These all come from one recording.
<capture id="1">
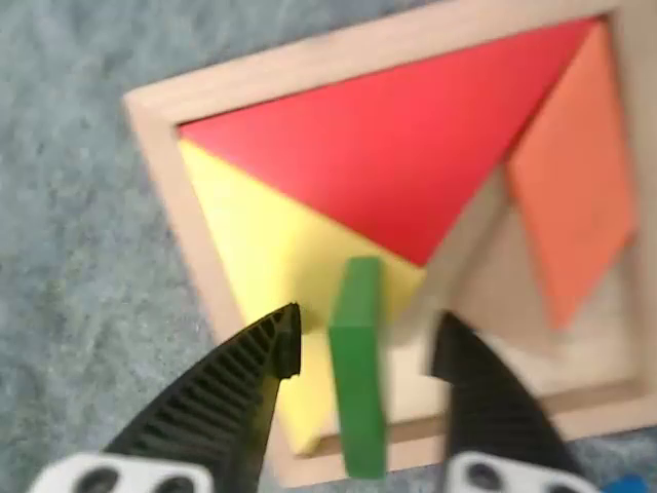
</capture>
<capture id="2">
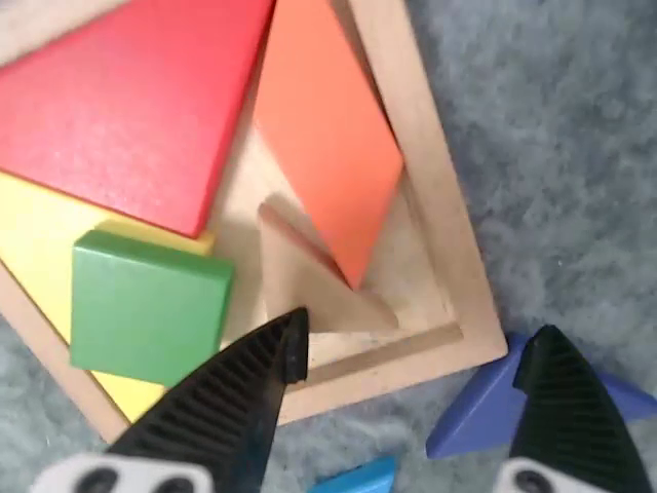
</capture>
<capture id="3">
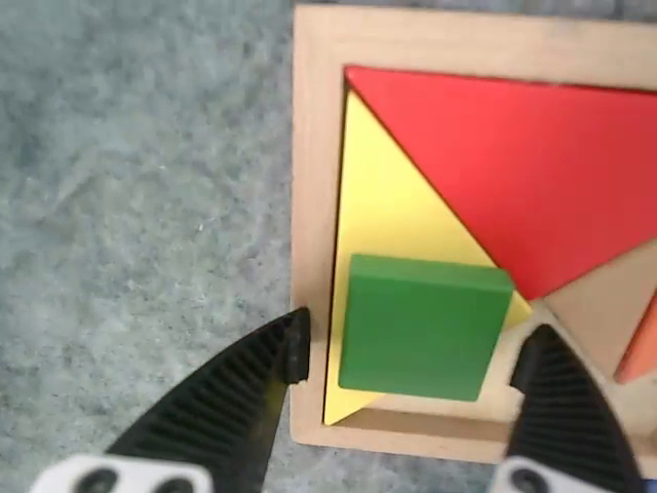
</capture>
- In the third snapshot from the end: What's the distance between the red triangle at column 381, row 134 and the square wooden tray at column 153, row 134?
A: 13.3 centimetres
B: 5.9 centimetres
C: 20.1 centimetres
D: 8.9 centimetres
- B: 5.9 centimetres
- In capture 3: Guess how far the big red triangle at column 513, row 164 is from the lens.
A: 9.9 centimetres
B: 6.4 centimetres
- A: 9.9 centimetres
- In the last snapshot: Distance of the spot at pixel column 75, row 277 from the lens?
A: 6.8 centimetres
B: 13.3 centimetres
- B: 13.3 centimetres
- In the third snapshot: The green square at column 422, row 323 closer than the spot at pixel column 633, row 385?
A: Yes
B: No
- A: Yes
